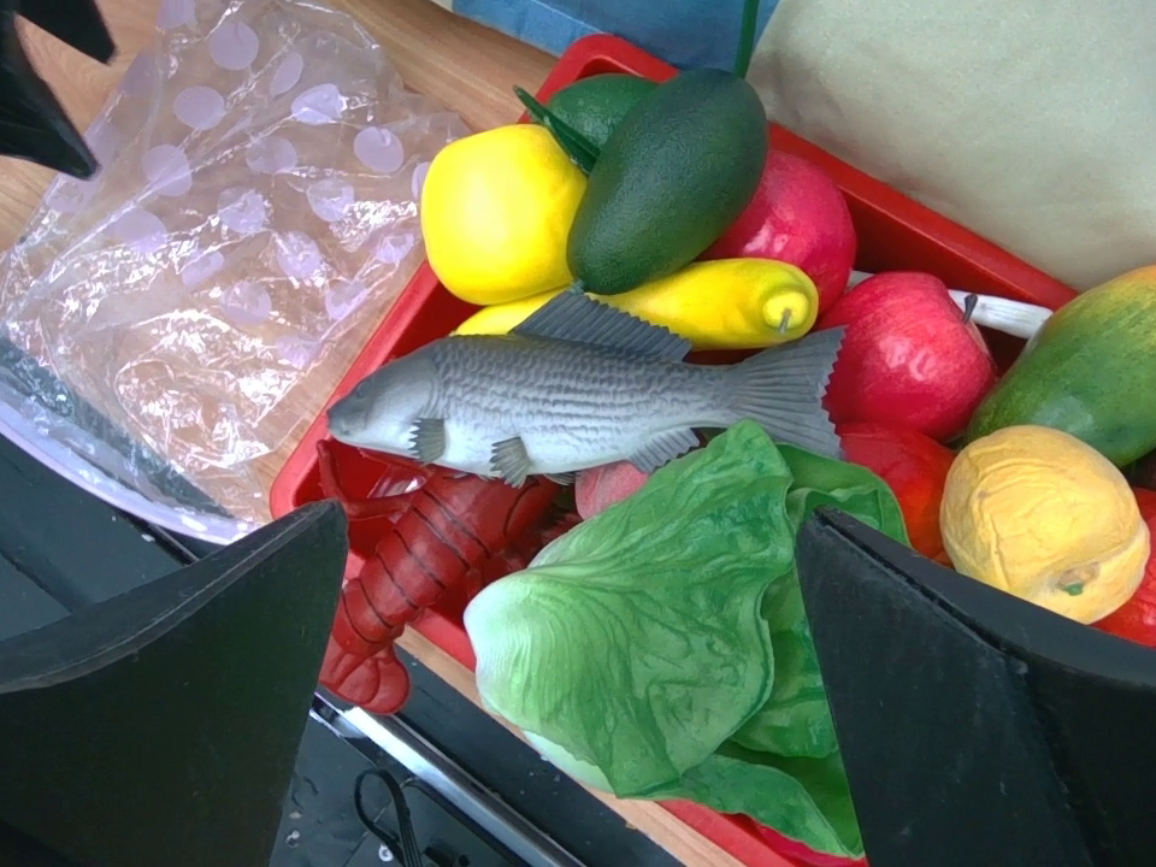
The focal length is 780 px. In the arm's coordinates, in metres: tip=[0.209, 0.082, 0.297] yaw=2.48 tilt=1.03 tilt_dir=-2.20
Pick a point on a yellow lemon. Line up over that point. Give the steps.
Yellow lemon: at (501, 178)
Spot straight below the gripper: (591, 533)
Offset right in the picture ≈ -0.035 m
Offset up in the picture ≈ 0.141 m
Picture right, in the arm's axes = (cos(yaw), sin(yaw)) = (cos(2.48), sin(2.48)) = (-0.789, 0.614)
Picture up, in the arm's axes = (-sin(yaw), cos(yaw)) = (-0.614, -0.789)
Move = offset right × picture right + offset up × picture up = -0.035 × (-0.789, 0.614) + 0.141 × (-0.614, -0.789) = (-0.059, -0.133) m
Goal = tip + move = (0.209, 0.082) + (-0.059, -0.133) = (0.150, -0.051) m
Length of the move = √((-0.059)² + (-0.133)²) = 0.145 m
Lined up already (within 0.02 m)? 0.145 ≥ 0.02, so no
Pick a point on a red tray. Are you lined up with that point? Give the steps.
Red tray: at (913, 239)
Spot straight below the gripper: (591, 533)
Offset right in the picture ≈ 0.149 m
Offset up in the picture ≈ 0.136 m
Picture right, in the arm's axes = (cos(yaw), sin(yaw)) = (cos(2.48), sin(2.48)) = (-0.789, 0.614)
Picture up, in the arm's axes = (-sin(yaw), cos(yaw)) = (-0.614, -0.789)
Move = offset right × picture right + offset up × picture up = 0.149 × (-0.789, 0.614) + 0.136 × (-0.614, -0.789) = (-0.201, -0.016) m
Goal = tip + move = (0.209, 0.082) + (-0.201, -0.016) = (0.008, 0.066) m
Length of the move = √((-0.201)² + (-0.016)²) = 0.202 m
Lined up (within 0.02 m)? 0.202 ≥ 0.02, so no
